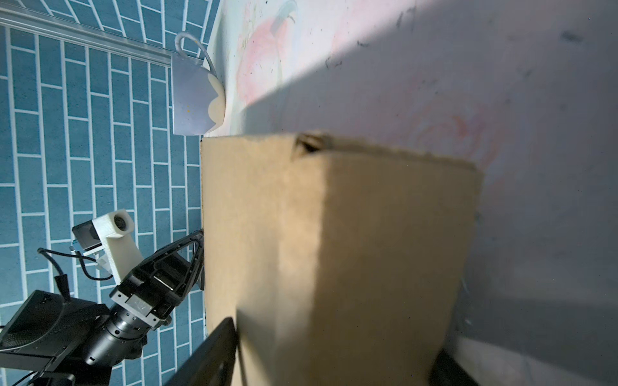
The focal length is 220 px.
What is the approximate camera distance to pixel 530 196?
63mm

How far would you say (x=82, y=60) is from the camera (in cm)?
54.1

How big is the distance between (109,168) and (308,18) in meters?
0.683

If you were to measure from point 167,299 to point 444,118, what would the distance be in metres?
0.331

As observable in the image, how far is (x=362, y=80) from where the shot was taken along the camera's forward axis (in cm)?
11.6

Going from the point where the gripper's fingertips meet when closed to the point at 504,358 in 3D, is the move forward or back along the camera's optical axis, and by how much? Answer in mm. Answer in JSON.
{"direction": "back", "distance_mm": 26}

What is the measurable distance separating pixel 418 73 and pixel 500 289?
8.1 cm

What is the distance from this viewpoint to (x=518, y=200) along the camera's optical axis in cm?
6.6

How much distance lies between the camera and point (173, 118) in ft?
1.131

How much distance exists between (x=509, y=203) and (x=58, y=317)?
1.316 ft

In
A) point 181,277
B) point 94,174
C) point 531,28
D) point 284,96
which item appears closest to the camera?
point 531,28

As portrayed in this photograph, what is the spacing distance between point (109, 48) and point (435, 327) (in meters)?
0.842

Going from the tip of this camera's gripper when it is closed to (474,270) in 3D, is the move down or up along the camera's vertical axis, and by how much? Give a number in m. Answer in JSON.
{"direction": "up", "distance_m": 0.028}

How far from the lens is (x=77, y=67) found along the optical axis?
0.537 m

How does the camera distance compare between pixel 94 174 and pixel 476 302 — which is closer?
pixel 476 302

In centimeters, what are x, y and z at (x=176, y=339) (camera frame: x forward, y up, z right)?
(68.4, -41.3, -42.9)

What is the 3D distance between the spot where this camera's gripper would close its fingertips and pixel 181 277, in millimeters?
247

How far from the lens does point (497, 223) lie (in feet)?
0.229

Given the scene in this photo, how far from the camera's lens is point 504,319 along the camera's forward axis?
69 mm

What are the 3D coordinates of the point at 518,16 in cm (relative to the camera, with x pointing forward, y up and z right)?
(6.5, 5.1, 6.2)

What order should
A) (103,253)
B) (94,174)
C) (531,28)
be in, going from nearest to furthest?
(531,28) → (103,253) → (94,174)

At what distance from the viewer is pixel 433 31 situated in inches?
3.37

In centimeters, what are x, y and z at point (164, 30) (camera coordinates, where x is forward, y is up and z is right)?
(53.5, 39.1, -36.5)

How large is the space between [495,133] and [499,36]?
28 mm

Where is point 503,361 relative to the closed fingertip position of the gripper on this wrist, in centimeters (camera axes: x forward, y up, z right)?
(-2.6, 0.2, 6.1)

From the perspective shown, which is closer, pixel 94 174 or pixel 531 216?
pixel 531 216

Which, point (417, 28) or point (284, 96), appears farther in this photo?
point (284, 96)
